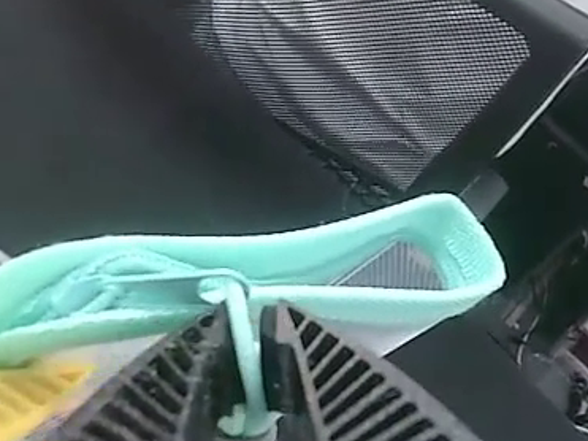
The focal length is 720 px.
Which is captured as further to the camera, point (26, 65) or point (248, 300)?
point (26, 65)

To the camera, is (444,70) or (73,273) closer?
(73,273)

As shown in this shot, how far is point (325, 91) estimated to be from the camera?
0.753 metres

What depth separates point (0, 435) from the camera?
129mm

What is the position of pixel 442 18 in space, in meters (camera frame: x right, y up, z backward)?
(0.131, 0.178, -0.630)

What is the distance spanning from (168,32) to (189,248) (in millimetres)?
478

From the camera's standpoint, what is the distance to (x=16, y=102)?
0.448 metres

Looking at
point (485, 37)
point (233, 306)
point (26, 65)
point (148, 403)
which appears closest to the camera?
point (148, 403)

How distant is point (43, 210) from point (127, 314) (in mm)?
284

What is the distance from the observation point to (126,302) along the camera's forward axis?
0.138 metres

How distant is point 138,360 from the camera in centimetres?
11.4

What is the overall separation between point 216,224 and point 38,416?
0.320 metres

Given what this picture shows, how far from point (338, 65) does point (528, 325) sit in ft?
4.448

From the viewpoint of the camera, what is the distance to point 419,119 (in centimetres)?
70.5

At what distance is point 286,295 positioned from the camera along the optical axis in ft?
0.471

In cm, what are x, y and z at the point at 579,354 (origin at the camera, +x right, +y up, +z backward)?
(74.6, -35.1, -186.1)

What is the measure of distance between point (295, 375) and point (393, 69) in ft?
2.014

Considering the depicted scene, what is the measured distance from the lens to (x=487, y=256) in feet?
0.622

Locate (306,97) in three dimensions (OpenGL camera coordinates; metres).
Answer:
(0.014, 0.132, -0.769)

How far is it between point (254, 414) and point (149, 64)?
1.469 ft

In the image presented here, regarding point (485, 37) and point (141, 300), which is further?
point (485, 37)

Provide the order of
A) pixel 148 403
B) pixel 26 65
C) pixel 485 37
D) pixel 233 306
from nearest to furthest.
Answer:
pixel 148 403
pixel 233 306
pixel 26 65
pixel 485 37

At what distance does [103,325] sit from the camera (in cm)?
13.9
